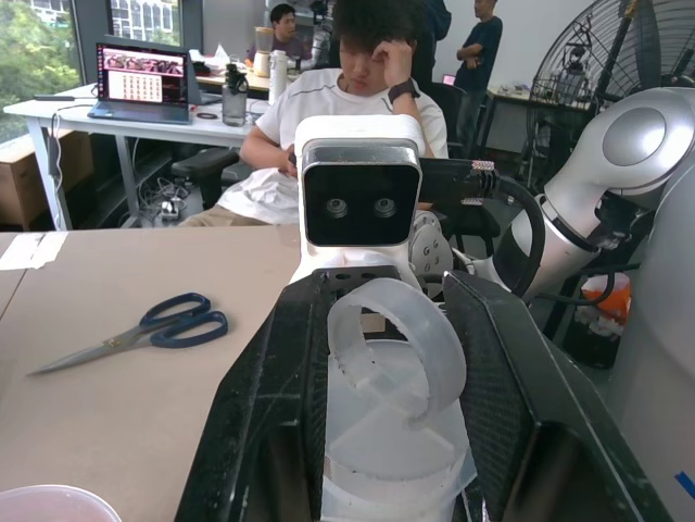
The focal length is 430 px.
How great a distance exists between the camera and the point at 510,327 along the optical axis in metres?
0.070

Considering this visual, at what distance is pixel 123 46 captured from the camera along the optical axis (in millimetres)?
1413

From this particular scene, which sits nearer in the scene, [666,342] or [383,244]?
[383,244]

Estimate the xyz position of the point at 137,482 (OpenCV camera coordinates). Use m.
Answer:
(-0.144, 0.152, 0.286)

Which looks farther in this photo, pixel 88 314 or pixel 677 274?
pixel 88 314

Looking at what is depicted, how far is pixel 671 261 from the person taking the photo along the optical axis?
234 mm

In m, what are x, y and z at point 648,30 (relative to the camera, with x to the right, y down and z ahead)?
(0.639, -0.486, 0.905)

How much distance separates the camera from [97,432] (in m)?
0.313

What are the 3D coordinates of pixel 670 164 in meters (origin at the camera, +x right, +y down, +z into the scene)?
(0.188, -0.055, 0.247)

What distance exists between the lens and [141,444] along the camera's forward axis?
1.020ft

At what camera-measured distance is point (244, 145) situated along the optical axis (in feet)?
3.944

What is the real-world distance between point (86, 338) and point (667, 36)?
1.225m

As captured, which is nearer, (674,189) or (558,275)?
(674,189)

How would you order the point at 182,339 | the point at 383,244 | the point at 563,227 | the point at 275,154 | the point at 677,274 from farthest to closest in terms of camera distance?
the point at 275,154 → the point at 182,339 → the point at 563,227 → the point at 677,274 → the point at 383,244

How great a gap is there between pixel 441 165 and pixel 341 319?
103 mm

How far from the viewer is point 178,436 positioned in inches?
12.64

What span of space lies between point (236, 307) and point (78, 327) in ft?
0.490

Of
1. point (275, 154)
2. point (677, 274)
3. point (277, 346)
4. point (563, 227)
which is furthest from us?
point (275, 154)

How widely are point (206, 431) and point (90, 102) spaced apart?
5.568 ft

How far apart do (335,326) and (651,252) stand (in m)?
0.237

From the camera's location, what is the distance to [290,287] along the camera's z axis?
0.281 feet

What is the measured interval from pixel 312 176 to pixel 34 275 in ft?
1.528

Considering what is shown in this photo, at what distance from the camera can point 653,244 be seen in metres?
0.249
